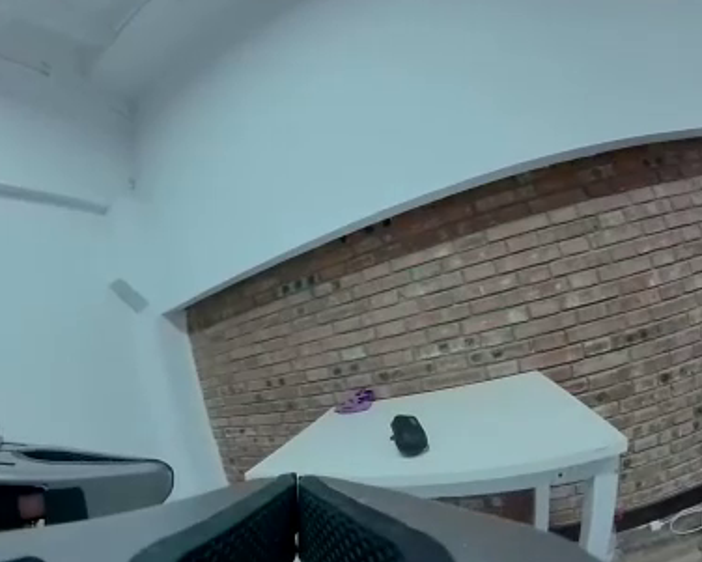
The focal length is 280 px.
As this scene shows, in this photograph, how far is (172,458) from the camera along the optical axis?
1.12 metres

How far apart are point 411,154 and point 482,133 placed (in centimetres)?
25.3

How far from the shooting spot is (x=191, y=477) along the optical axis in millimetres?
1131

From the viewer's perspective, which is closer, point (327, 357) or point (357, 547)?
point (357, 547)

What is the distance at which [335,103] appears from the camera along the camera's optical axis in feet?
3.67

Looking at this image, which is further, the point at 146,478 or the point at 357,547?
the point at 146,478

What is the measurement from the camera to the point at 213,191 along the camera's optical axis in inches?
50.43

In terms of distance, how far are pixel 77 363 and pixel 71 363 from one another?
1.10 inches

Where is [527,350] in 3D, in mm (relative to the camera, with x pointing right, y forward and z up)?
(635, 929, -219)

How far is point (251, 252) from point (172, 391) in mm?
887

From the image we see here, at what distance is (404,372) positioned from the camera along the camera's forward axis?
3.457 ft

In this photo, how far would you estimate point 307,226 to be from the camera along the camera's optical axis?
3.599ft

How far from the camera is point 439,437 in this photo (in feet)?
1.95

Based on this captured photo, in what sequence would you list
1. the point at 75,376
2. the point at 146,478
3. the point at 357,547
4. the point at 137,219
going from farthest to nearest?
the point at 137,219
the point at 75,376
the point at 146,478
the point at 357,547

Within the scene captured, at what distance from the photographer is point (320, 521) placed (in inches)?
2.90

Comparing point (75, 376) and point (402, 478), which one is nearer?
point (402, 478)

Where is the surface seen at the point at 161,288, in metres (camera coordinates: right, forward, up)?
(-1.045, 1.351, -0.006)

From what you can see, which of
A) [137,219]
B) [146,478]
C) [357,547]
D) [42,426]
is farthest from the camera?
[137,219]

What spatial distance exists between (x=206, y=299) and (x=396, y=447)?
127.0cm

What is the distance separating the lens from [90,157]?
126.8 centimetres

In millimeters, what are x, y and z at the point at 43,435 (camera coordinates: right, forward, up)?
(-1297, 636, -604)

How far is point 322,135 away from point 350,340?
0.85 metres

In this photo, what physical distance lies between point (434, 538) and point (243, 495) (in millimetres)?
63
